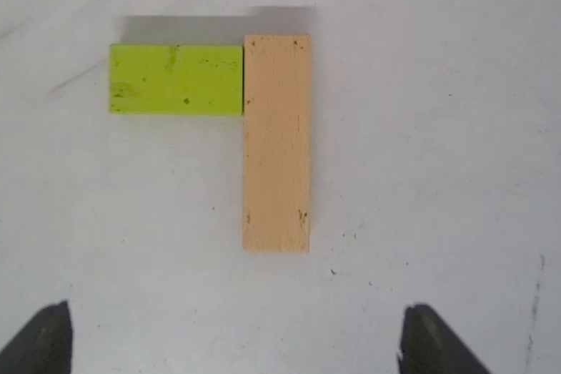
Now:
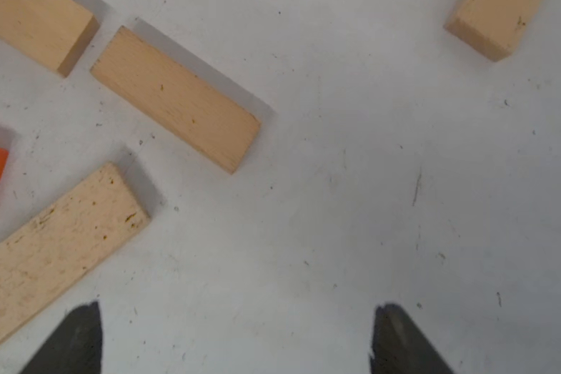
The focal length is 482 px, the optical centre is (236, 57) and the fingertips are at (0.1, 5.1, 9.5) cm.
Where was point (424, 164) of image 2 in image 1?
out of view
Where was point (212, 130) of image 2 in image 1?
out of view
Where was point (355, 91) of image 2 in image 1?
[201, 354]
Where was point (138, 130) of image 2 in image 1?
out of view
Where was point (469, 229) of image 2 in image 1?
out of view
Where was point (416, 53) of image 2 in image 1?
[233, 280]
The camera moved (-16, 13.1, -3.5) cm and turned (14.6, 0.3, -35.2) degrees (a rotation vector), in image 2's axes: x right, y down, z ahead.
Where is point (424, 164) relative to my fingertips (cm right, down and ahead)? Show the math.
Same point in image 1: out of view, so can't triangulate
Depth by eye ~ 21.6 cm
Right of the camera ~ 8.5 cm
Down from the camera ~ 4.5 cm
Offset = (right, down, depth) - fingertips = (8.5, 4.5, 21.6) - (0.1, 5.1, 9.5) = (8.4, -0.6, 12.1) cm
Between the fingers? no
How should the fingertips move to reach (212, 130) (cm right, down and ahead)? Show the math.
Same point in image 1: out of view, so can't triangulate
Depth by eye ~ 20.4 cm
Right of the camera ~ -1.0 cm
Down from the camera ~ 2.9 cm
Offset = (right, down, depth) - fingertips = (-1.0, 2.9, 20.4) - (0.1, 5.1, 9.5) = (-1.1, -2.2, 10.9) cm
Between the fingers? no
